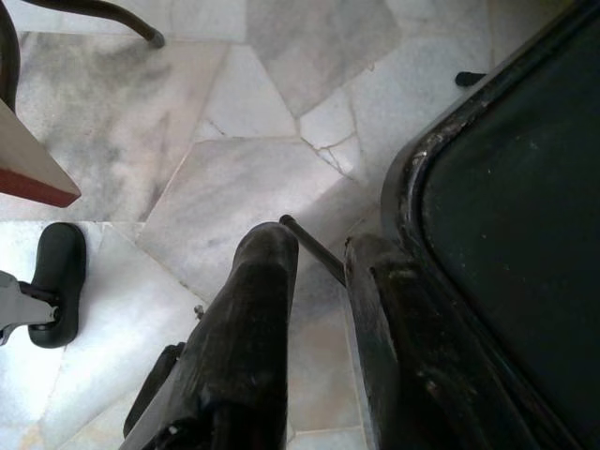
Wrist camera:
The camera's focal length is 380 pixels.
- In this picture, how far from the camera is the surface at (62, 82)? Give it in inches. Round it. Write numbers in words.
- Twenty-five inches.
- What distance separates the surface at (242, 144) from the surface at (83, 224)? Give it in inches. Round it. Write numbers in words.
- Twelve inches.
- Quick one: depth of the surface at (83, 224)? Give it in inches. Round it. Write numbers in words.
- Twenty-four inches.
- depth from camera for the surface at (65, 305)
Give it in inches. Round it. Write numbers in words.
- Twenty-three inches.
